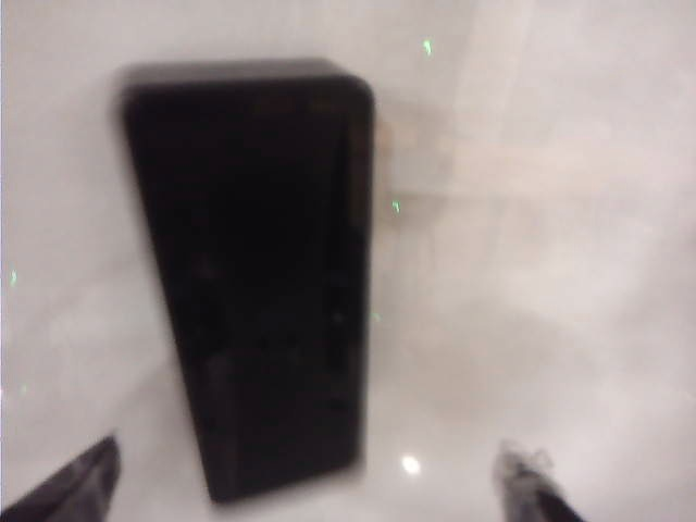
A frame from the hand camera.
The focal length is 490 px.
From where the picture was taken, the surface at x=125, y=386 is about 16.7 cm away.
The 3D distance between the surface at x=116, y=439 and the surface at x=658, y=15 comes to 22.5 cm.
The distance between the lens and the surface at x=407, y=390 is 20.6 cm.
